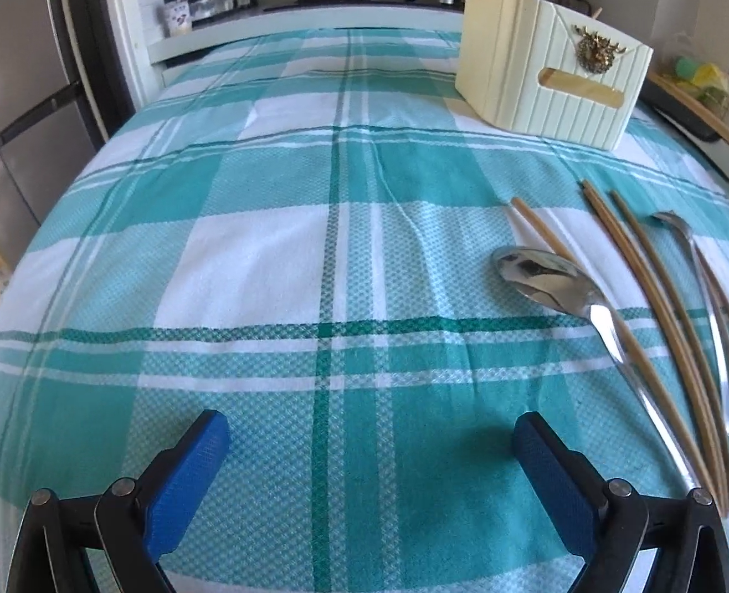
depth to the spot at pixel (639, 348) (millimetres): 120
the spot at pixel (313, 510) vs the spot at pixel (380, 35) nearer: spot at pixel (313, 510)
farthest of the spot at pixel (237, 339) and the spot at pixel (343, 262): spot at pixel (343, 262)
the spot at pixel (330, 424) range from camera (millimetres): 111
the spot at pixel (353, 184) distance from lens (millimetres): 192
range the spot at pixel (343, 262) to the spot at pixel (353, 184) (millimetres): 62
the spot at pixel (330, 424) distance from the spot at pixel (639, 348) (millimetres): 141
